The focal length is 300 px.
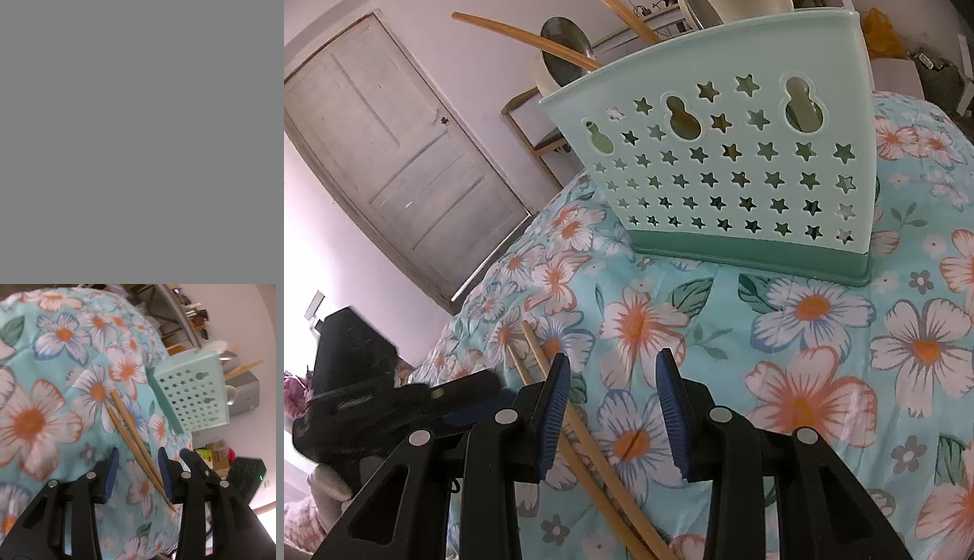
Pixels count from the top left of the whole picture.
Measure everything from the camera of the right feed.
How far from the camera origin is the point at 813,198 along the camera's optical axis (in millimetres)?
122

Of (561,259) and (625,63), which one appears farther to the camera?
(561,259)

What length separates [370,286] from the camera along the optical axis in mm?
1081

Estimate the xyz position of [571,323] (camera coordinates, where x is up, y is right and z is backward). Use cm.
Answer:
(-3.2, -4.2, -21.3)

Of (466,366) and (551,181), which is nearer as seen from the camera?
(466,366)

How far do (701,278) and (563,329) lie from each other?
0.343ft

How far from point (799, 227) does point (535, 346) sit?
0.633 ft

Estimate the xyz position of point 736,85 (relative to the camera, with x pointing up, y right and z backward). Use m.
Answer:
(0.081, 0.046, -0.098)

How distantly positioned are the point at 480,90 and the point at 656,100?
5.927ft

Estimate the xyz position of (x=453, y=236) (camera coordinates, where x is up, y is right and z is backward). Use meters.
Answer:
(0.275, -1.061, -1.572)

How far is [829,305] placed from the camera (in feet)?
0.44

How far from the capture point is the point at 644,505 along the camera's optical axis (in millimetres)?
109

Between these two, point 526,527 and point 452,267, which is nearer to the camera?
point 526,527

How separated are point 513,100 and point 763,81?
67.60 inches

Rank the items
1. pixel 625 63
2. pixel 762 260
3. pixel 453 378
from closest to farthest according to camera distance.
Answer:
1. pixel 625 63
2. pixel 762 260
3. pixel 453 378

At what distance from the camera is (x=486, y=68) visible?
128.8 centimetres

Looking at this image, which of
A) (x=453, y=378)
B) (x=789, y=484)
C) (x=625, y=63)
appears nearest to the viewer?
(x=789, y=484)

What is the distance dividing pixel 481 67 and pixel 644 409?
1953 millimetres

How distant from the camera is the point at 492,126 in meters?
1.45

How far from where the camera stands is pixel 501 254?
1708 millimetres

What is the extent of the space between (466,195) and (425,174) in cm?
30.7

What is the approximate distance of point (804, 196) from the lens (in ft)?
0.41

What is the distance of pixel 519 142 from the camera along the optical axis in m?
1.55
